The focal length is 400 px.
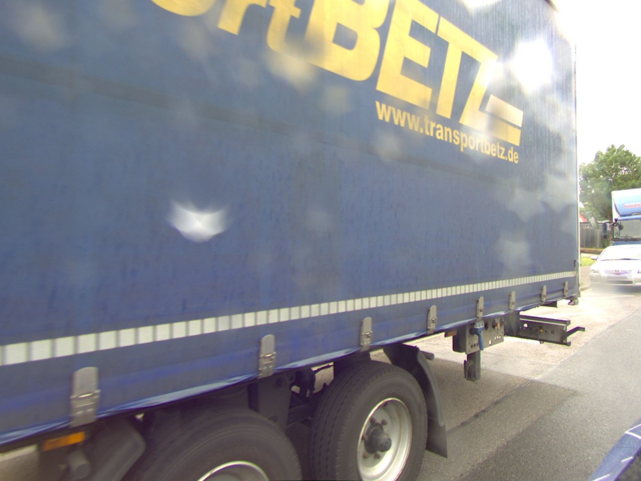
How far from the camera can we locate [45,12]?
1098 mm

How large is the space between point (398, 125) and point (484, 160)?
116 cm

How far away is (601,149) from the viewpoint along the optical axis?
4182cm

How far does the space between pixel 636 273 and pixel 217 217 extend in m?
14.6

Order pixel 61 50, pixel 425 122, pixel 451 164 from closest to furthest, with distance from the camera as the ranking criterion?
pixel 61 50
pixel 425 122
pixel 451 164

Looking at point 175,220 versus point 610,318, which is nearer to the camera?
point 175,220

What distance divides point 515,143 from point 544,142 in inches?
24.4

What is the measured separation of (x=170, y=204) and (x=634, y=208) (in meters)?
20.2

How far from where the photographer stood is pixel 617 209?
17.8 m

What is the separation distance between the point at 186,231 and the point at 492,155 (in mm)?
2367

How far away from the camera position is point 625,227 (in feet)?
56.9

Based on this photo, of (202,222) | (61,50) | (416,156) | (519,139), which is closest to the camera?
(61,50)

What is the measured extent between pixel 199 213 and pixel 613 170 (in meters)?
51.3

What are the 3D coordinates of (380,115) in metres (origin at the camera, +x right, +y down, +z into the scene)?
(0.27, -0.54, 1.79)

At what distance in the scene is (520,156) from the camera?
3.09 m

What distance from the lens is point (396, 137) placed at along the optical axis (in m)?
2.11

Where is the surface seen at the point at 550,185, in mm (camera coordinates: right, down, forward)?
(2022, -468, 3516)

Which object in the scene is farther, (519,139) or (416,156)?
(519,139)

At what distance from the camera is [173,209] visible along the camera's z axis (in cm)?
129

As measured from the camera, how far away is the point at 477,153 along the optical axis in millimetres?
2680

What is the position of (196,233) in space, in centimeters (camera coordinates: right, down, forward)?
(-39, -2, 122)

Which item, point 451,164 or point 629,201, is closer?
point 451,164

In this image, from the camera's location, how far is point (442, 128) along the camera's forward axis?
237cm
